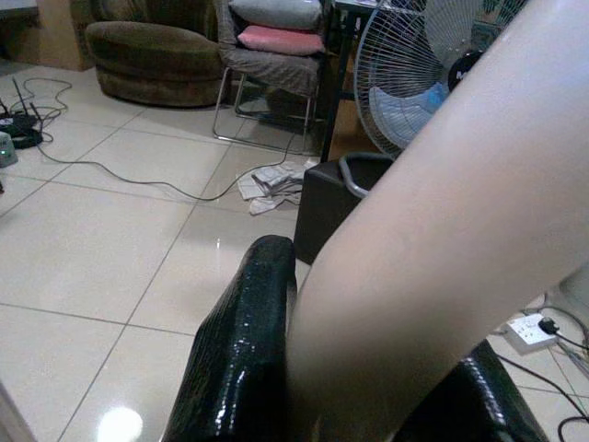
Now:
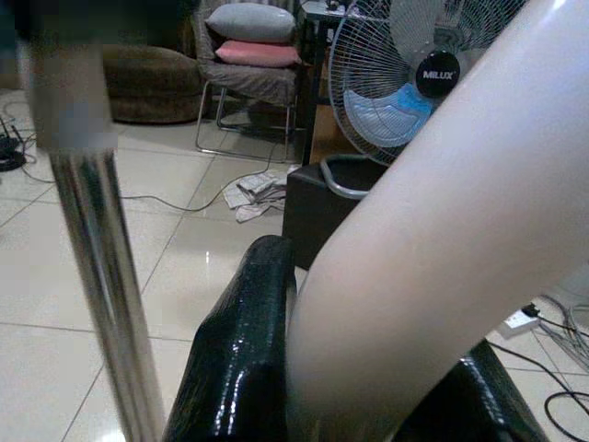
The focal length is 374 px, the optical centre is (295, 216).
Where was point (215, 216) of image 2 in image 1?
[228, 207]
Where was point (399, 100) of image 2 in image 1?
[428, 101]
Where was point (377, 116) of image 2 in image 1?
[404, 116]
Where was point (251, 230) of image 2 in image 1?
[264, 224]
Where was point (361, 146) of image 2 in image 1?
[383, 147]
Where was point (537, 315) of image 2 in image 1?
[556, 332]
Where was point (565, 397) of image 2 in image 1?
[580, 422]
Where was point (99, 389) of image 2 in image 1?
[103, 381]
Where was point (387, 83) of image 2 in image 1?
[416, 81]
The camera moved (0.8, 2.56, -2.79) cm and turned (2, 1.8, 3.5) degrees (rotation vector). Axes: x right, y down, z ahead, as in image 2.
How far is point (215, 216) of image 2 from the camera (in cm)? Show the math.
In image 1: (228, 207)
Lens distortion: small
Without the rotation = (228, 207) rotated by (-2, -1.8, -3.5) degrees = (216, 225)
Parallax in y = 225 − 216 = 9 px, too small to triangulate
Depth by eye ≈ 123.8 cm
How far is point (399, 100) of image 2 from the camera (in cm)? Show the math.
In image 1: (428, 101)
Lens distortion: small
Without the rotation = (428, 101) rotated by (-2, -1.8, -3.5) degrees = (407, 109)
Parallax in y = 109 − 100 = 9 px, too small to triangulate
Depth by eye ≈ 80.0 cm
